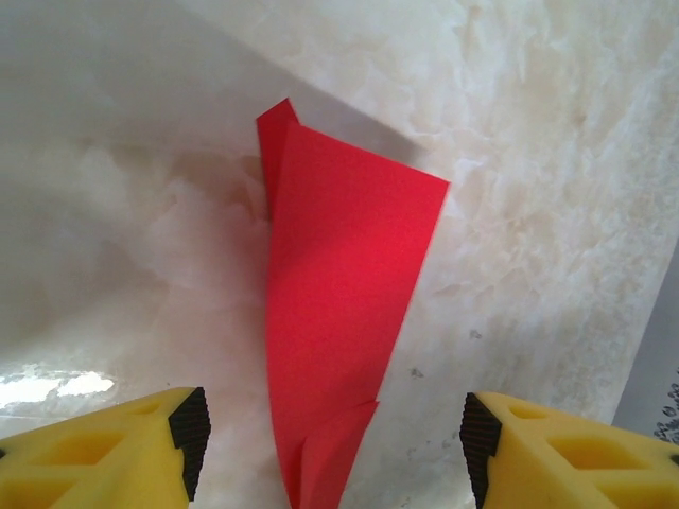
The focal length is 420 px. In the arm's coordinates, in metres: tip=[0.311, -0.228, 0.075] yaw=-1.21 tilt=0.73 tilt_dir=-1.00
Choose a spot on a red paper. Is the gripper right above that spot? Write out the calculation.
Red paper: at (354, 216)
Going straight down, the gripper lands at: (215, 319)
Offset right in the picture ≈ 0.052 m
Offset up in the picture ≈ 0.028 m
Picture right, in the arm's axes = (cos(yaw), sin(yaw)) = (cos(-1.21), sin(-1.21)) = (0.353, -0.936)
Picture up, in the arm's axes = (-sin(yaw), cos(yaw)) = (0.936, 0.353)
Move = offset right × picture right + offset up × picture up = 0.052 × (0.353, -0.936) + 0.028 × (0.936, 0.353) = (0.045, -0.039) m
Goal = tip + move = (0.311, -0.228) + (0.045, -0.039) = (0.356, -0.267) m
Length of the move = √(0.045² + (-0.039)²) = 0.060 m
Lined up (within 0.02 m)? 0.060 ≥ 0.02, so no
